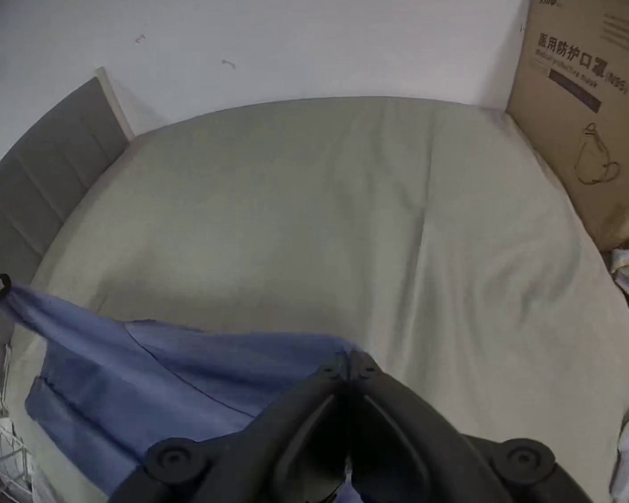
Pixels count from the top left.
[INFO] the spot at pixel (422, 410) z-depth (mm): 61
[INFO] nearer of the spot at pixel (157, 88) and the spot at pixel (552, 125): spot at pixel (552, 125)
[INFO] extra camera distance the spot at pixel (388, 30) compared to the spot at pixel (536, 232) (mm): 203
[INFO] the spot at pixel (459, 197) camera depth (mm): 371
[INFO] dist the spot at pixel (552, 125) to the spot at pixel (157, 88) (mm): 1277
